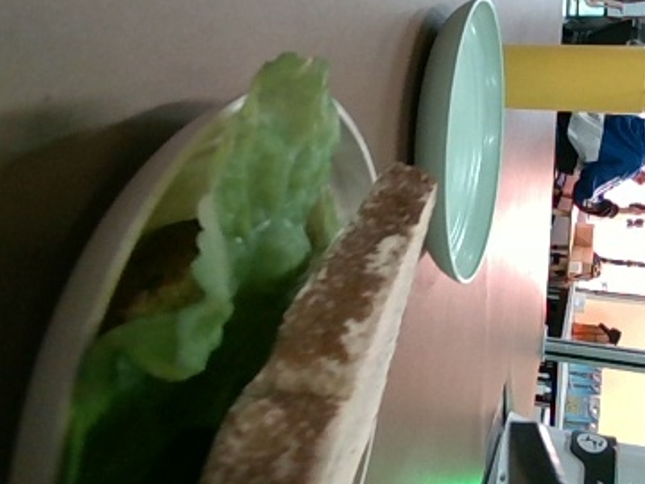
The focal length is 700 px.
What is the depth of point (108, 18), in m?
0.171
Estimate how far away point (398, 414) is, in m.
0.454
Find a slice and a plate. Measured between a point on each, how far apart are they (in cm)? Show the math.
Slice: at (294, 436), depth ≈ 10.6 cm
Plate: at (468, 104), depth ≈ 55.3 cm
Gap across the image ≈ 12.4 cm
Depth gap = 55.3 − 10.6 = 44.7 cm
Total distance = √(gap across the image² + depth gap²) = √(12.4² + 44.7²) = 46.4 cm
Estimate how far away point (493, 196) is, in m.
0.581
